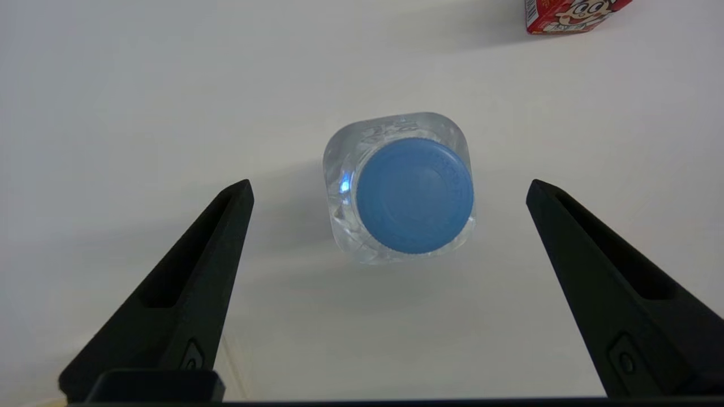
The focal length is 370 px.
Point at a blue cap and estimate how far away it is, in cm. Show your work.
Location: (416, 182)
Edge pixels: (356, 195), (473, 195)
Size in the image = 473 - 356 = 117 px
Actual size ~ 3.1 cm
Depth = focal length * actual size / size in the image = 370 * 3.1 / 117 = 9.8 cm
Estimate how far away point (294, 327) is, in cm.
27.8
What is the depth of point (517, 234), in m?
0.273
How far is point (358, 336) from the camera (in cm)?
27.8
